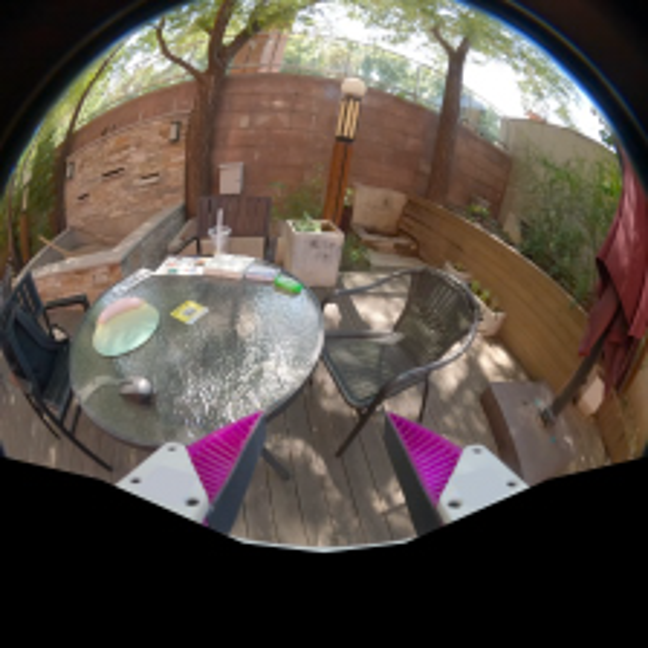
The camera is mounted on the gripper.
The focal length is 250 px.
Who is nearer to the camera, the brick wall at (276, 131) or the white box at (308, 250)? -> The white box.
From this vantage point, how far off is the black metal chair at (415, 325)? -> About 1.14 m.
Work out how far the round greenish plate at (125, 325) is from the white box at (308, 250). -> About 1.68 m.
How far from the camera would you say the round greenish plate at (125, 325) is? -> About 0.54 m.
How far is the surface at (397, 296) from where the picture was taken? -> About 2.38 m.
